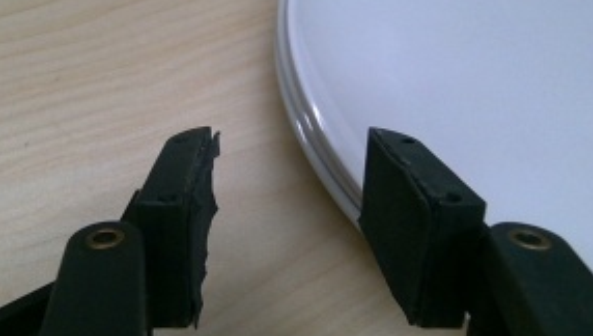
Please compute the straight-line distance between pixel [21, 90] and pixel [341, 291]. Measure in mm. 127
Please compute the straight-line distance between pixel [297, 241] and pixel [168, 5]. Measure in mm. 109
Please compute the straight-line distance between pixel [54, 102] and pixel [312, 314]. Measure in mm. 110
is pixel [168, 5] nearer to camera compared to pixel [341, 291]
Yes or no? no
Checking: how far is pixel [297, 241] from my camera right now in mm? 145
